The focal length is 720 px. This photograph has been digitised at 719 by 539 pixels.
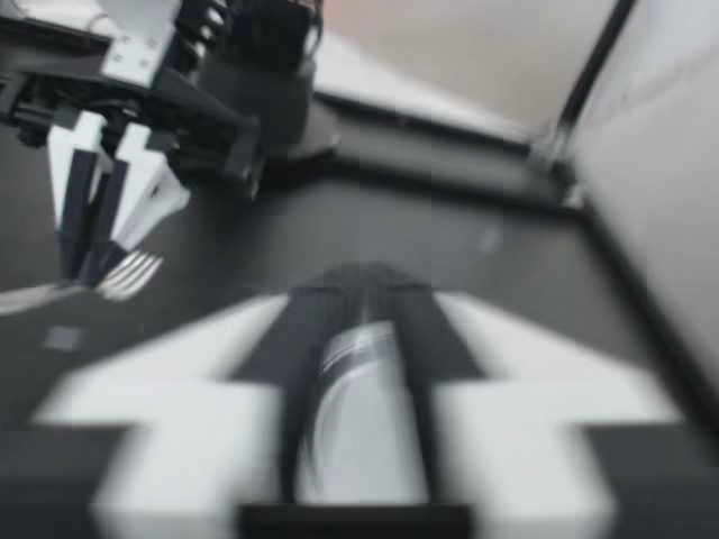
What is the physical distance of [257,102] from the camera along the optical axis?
0.761 meters

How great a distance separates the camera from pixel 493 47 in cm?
107.8

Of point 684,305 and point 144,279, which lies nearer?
point 144,279

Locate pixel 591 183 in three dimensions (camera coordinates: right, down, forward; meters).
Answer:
(0.314, -0.128, 0.955)

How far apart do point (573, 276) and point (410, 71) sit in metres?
0.528

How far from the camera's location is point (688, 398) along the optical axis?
63.8cm

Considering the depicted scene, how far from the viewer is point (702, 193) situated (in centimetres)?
77.1

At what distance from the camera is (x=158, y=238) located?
62.4 centimetres

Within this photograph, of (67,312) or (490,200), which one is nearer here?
(67,312)

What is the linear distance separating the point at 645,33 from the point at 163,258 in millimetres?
687

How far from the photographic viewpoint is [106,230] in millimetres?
394

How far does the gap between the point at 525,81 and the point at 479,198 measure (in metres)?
0.309

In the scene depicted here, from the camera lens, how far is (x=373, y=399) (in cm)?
53.3

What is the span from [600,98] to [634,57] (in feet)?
0.234

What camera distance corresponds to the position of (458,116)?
109.8 centimetres

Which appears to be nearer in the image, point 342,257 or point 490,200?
point 342,257

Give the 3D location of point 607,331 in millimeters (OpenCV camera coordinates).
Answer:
(245, 51, 697)

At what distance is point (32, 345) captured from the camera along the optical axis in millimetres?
484

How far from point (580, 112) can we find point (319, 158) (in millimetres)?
413

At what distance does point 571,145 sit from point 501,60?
6.93 inches

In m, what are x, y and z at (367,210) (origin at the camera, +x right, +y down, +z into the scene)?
(0.013, -0.075, 0.774)

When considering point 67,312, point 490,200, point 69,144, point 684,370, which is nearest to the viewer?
point 69,144

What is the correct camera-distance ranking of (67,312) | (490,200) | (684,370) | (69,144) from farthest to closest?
(490,200) → (684,370) → (67,312) → (69,144)
